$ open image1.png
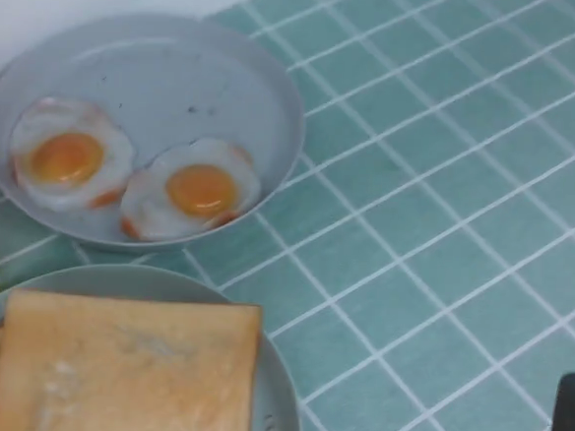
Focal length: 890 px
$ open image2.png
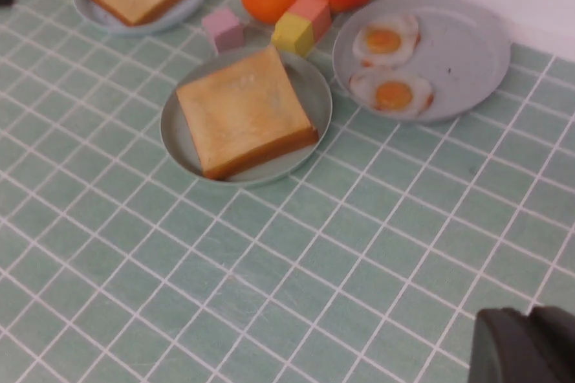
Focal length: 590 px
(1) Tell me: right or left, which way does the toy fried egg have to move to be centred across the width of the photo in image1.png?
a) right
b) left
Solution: a
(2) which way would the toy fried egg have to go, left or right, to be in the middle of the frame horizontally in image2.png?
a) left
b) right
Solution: a
